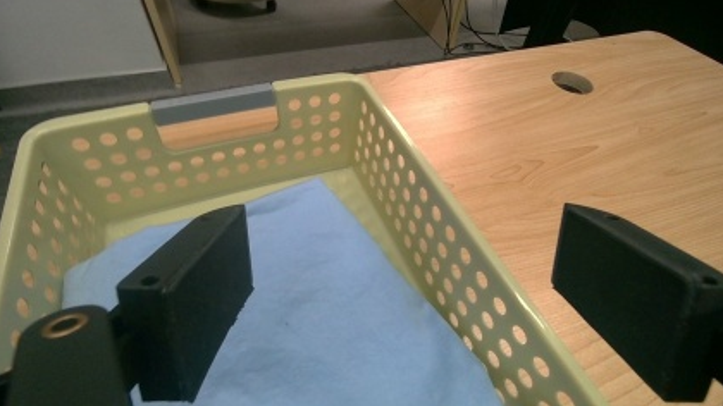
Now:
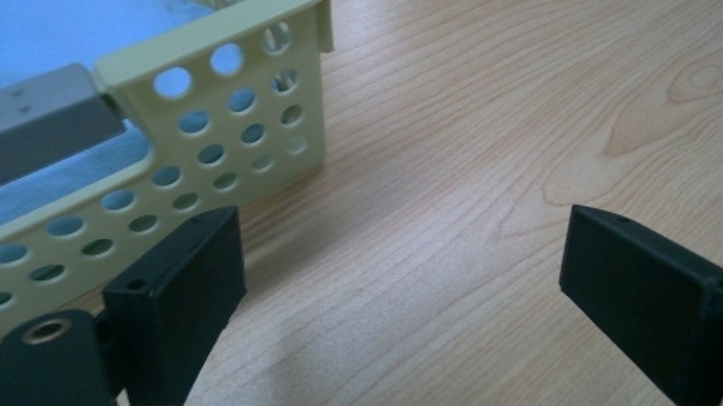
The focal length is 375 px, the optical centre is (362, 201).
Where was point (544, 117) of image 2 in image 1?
out of view
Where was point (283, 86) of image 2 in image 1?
out of view
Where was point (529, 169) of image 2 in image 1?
out of view
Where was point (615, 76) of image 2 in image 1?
out of view
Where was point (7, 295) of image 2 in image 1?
out of view
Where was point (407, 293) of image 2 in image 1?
out of view
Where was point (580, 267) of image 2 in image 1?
on the gripper
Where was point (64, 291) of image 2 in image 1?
out of view
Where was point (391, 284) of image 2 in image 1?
out of view
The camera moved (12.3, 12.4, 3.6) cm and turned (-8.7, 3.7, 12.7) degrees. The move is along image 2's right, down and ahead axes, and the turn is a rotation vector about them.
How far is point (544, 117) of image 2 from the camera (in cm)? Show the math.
In image 1: out of view, so can't triangulate
Depth by eye ~ 18.2 cm
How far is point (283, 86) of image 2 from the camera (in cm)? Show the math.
In image 1: out of view, so can't triangulate
Depth by eye ~ 12.3 cm
